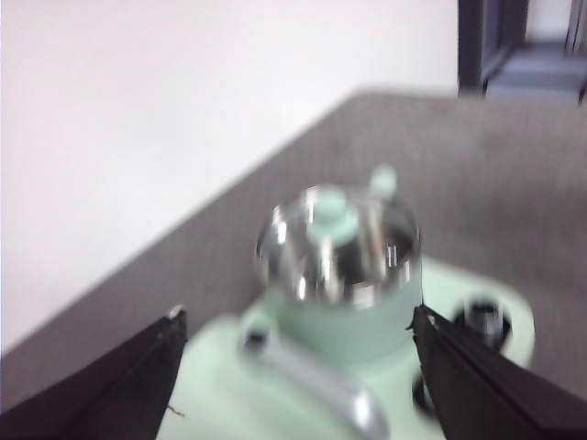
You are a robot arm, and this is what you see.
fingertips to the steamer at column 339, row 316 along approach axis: 19 cm
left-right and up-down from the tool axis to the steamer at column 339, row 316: Right by 3 cm / down by 13 cm
